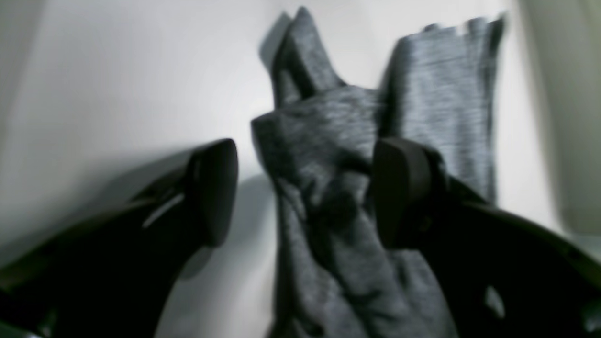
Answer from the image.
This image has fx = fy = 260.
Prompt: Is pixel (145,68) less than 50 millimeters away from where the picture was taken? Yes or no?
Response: No

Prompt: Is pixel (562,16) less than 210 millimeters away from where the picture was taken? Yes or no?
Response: No

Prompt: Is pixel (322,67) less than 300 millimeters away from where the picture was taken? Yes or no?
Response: Yes

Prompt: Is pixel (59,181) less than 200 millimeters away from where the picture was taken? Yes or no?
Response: Yes

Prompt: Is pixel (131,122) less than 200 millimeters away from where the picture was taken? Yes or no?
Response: Yes

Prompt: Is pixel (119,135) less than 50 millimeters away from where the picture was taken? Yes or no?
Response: No

